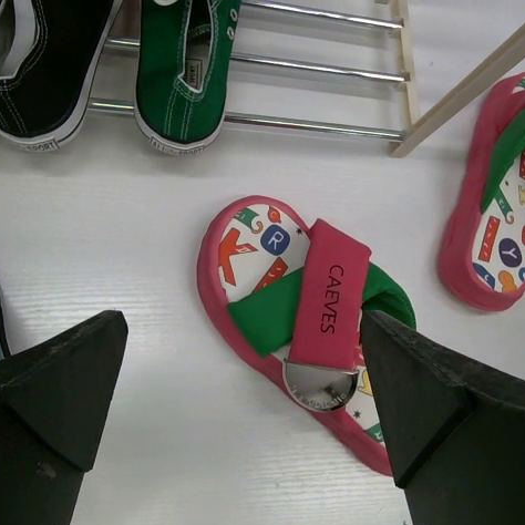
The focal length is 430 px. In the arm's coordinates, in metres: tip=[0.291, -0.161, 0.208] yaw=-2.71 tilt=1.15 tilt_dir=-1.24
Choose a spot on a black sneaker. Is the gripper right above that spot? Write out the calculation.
Black sneaker: pixel (38, 54)
Going straight down, the gripper lands at: (193, 354)
Offset right in the image: about -0.106 m
Offset up in the image: about 0.164 m
Image right, in the arm's axes = (cos(yaw), sin(yaw)) = (cos(-2.71), sin(-2.71)) = (-0.908, -0.418)
Image up, in the arm's axes = (-sin(yaw), cos(yaw)) = (0.418, -0.908)
Move = offset right * image right + offset up * image up = -0.106 * (-0.908, -0.418) + 0.164 * (0.418, -0.908) = (0.165, -0.105) m
Target = tip + move = (0.291, -0.161) + (0.165, -0.105) = (0.456, -0.266) m
Length of the move = sqrt(0.165^2 + (-0.105)^2) = 0.196 m
Lined up (within 0.02 m)? 0.196 >= 0.02, so no
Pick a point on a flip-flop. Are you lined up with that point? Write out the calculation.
Flip-flop: pixel (279, 281)
Going straight down, the gripper lands at: (193, 354)
Offset right in the image: about 0.055 m
Offset up in the image: about 0.048 m
Image right, in the arm's axes = (cos(yaw), sin(yaw)) = (cos(-2.71), sin(-2.71)) = (-0.908, -0.418)
Image up, in the arm's axes = (-sin(yaw), cos(yaw)) = (0.418, -0.908)
Move = offset right * image right + offset up * image up = 0.055 * (-0.908, -0.418) + 0.048 * (0.418, -0.908) = (-0.030, -0.067) m
Target = tip + move = (0.291, -0.161) + (-0.030, -0.067) = (0.261, -0.228) m
Length of the move = sqrt((-0.030)^2 + (-0.067)^2) = 0.073 m
Lined up (within 0.02 m)? 0.073 >= 0.02, so no
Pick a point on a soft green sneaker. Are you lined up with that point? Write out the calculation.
Soft green sneaker: pixel (187, 33)
Going straight down, the gripper lands at: (193, 354)
Offset right in the image: about -0.019 m
Offset up in the image: about 0.216 m
Image right, in the arm's axes = (cos(yaw), sin(yaw)) = (cos(-2.71), sin(-2.71)) = (-0.908, -0.418)
Image up, in the arm's axes = (-sin(yaw), cos(yaw)) = (0.418, -0.908)
Move = offset right * image right + offset up * image up = -0.019 * (-0.908, -0.418) + 0.216 * (0.418, -0.908) = (0.108, -0.188) m
Target = tip + move = (0.291, -0.161) + (0.108, -0.188) = (0.399, -0.349) m
Length of the move = sqrt(0.108^2 + (-0.188)^2) = 0.217 m
Lined up (within 0.02 m)? 0.217 >= 0.02, so no
